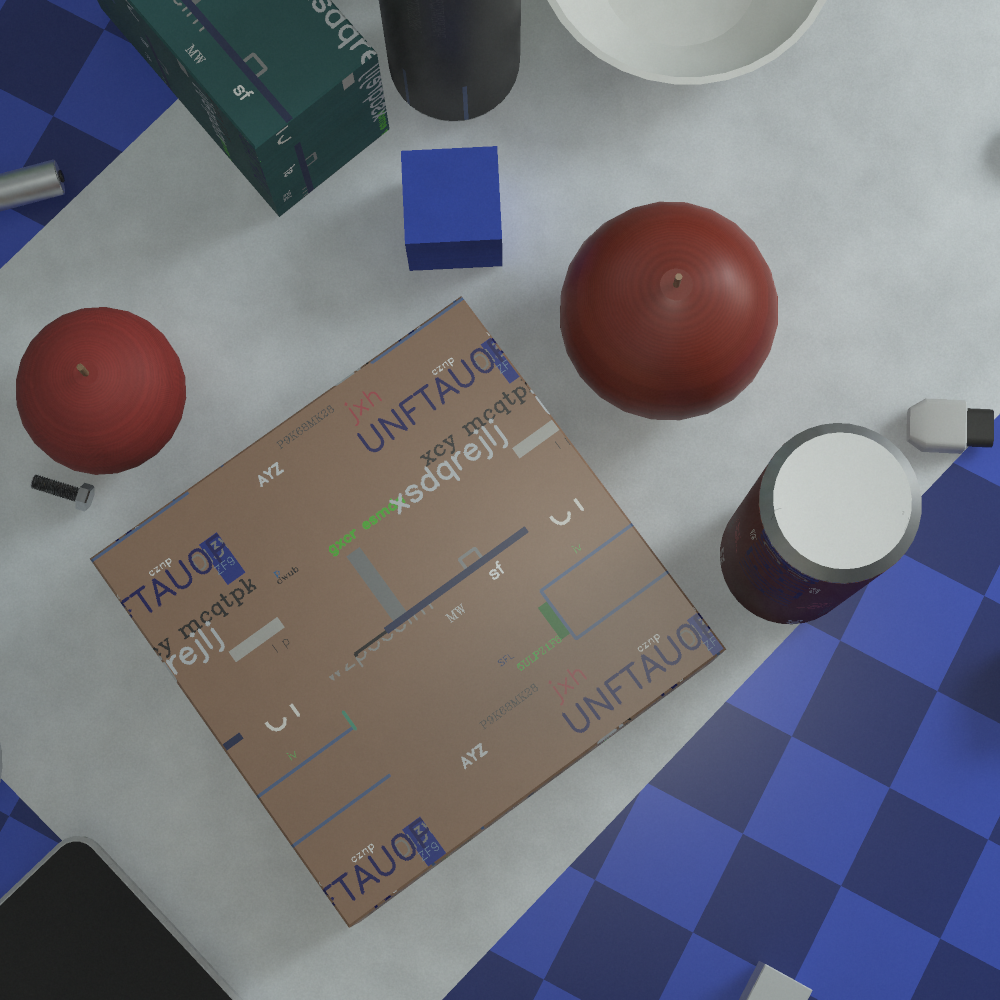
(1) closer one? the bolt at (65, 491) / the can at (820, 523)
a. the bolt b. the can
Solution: b
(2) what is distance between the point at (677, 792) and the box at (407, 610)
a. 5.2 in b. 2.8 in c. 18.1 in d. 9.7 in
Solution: a
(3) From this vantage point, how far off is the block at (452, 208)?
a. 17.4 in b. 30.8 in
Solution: b
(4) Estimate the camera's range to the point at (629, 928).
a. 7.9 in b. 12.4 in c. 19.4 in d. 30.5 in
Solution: d
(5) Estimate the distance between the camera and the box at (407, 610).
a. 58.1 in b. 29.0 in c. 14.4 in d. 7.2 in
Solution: b
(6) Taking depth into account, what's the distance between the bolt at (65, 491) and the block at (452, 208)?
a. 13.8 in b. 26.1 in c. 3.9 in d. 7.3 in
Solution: d
